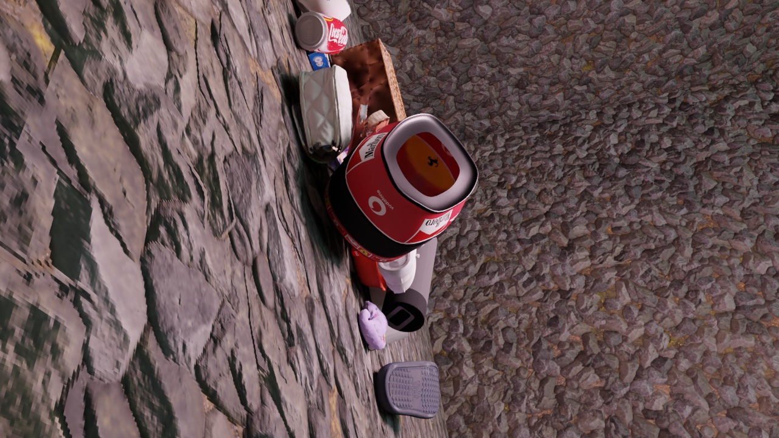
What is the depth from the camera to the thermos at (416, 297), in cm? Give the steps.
Edge pixels: (427, 242), (413, 332)
Physical span across the view ≈ 18.2 cm
Span in pixels = √((427 − 413)² + (332 − 242)²) = 91 px
Focal length ≈ 560 px
Distance = focal length × physical span / span in pixels = 560 × 18.2 / 91 = 112.0 cm
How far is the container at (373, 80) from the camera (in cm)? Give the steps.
Edge pixels: (355, 45), (392, 122)
Physical span across the view ≈ 17.1 cm
Span in pixels = √((392 − 355)² + (122 − 45)²) = 85 px
Distance = focal length × physical span / span in pixels = 560 × 17.1 / 85 = 112.7 cm
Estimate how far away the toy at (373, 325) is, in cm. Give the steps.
Edge pixels: (368, 301), (378, 350)
Physical span across the view ≈ 8.8 cm
Span in pixels = √((378 − 368)² + (350 − 301)²) = 50 px
Distance = focal length × physical span / span in pixels = 560 × 8.8 / 50 = 98.6 cm
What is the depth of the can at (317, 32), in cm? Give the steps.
Edge pixels: (294, 32), (347, 32)
Physical span across the view ≈ 9.4 cm
Span in pixels = 347 − 294 = 53 px
Distance = focal length × physical span / span in pixels = 560 × 9.4 / 53 = 99.3 cm
